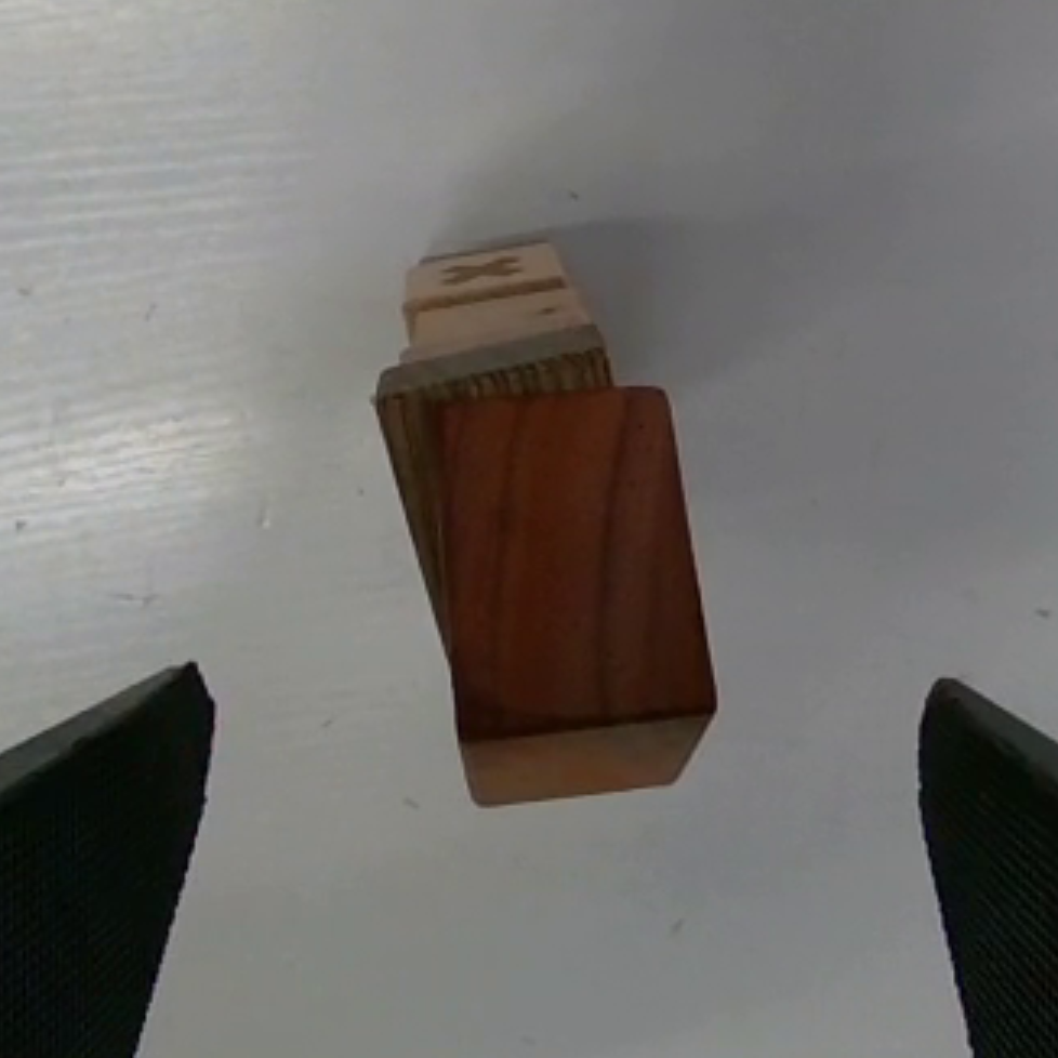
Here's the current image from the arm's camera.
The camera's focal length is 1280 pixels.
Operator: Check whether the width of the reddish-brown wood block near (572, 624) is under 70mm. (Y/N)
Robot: Y
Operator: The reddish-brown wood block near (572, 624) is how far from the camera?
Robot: 17.1cm
